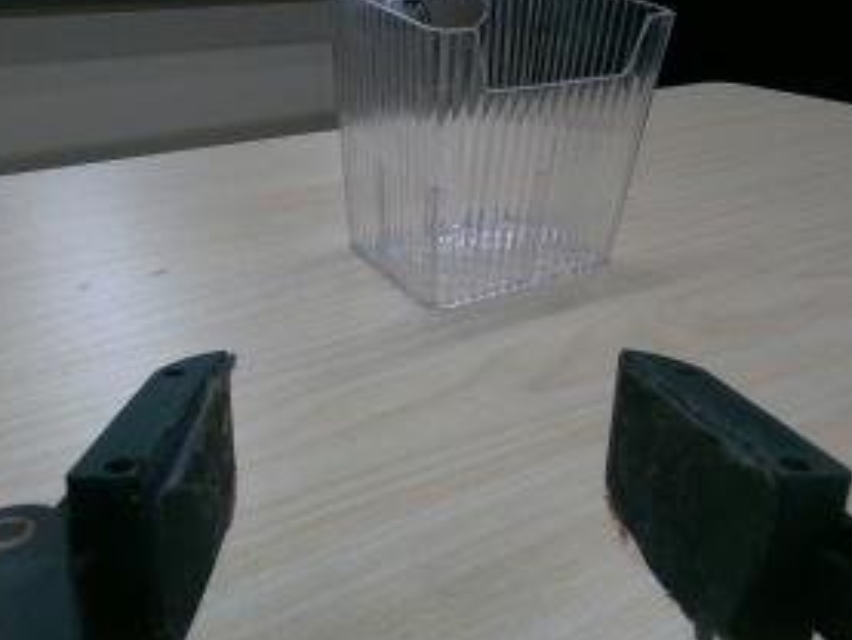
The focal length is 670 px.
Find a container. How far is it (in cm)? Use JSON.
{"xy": [462, 195], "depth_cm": 24.5}
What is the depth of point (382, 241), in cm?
29.2
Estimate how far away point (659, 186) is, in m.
0.402
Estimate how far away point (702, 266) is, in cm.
30.6
